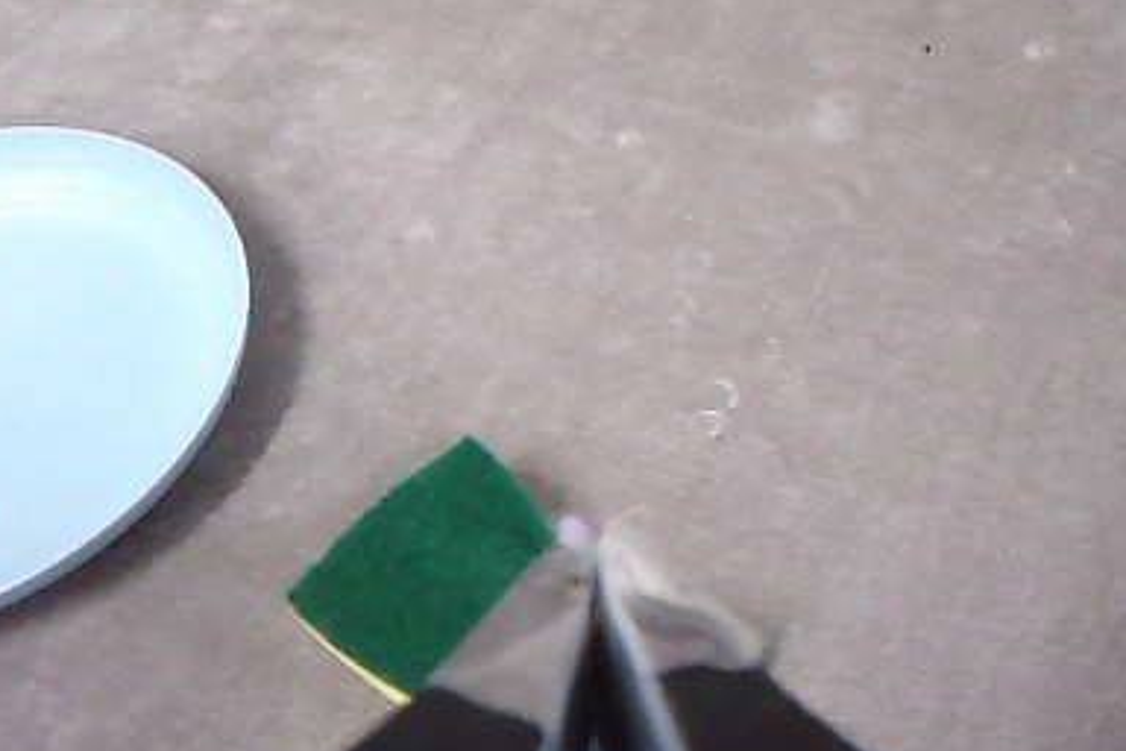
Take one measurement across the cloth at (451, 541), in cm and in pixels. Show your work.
Real span ≈ 6.6 cm
Opposite edges: (339, 655), (517, 476)
Span in pixels = √((517 - 339)² + (655 - 476)²) = 252 px
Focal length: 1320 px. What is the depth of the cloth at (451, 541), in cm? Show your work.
Depth = focal length × real span / span in pixels = 1320 × 6.6 / 252 = 34.6 cm
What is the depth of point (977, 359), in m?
0.422
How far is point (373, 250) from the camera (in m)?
0.471
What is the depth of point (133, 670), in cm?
37.5
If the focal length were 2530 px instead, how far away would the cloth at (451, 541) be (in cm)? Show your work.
Depth = focal length × real span / span in pixels = 2530 × 6.6 / 252 = 66.3 cm
